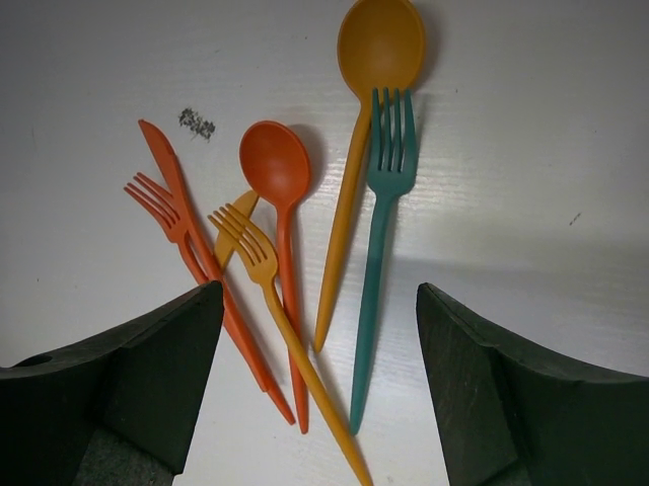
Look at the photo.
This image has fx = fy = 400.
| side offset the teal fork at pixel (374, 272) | right by 0.026 m |
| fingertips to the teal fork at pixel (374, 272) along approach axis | 0.031 m |
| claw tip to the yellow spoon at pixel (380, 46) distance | 0.110 m |
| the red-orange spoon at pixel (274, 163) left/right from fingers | left by 0.025 m |
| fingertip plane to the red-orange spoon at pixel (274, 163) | 0.081 m |
